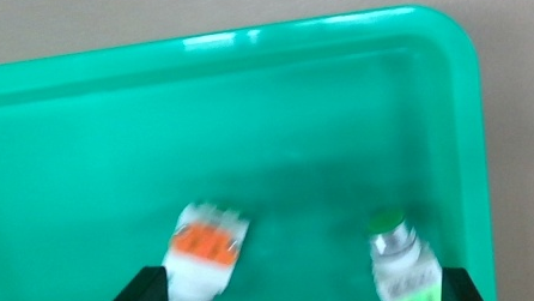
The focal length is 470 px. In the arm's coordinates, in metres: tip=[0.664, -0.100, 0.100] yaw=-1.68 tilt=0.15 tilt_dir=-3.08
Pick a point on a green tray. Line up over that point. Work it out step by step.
Green tray: pixel (309, 124)
Where the gripper would land: (312, 163)
Offset right in the picture ~ -0.002 m
Offset up in the picture ~ 0.025 m
Picture right, in the arm's axes = (cos(yaw), sin(yaw)) = (cos(-1.68), sin(-1.68)) = (-0.109, -0.994)
Picture up, in the arm's axes = (-sin(yaw), cos(yaw)) = (0.994, -0.109)
Move = offset right * picture right + offset up * picture up = -0.002 * (-0.109, -0.994) + 0.025 * (0.994, -0.109) = (0.025, -0.001) m
Target = tip + move = (0.664, -0.100) + (0.025, -0.001) = (0.689, -0.101) m
Length of the move = sqrt(0.025**2 + (-0.001)**2) = 0.025 m
Lined up already (within 0.02 m)? 0.025 >= 0.02, so no
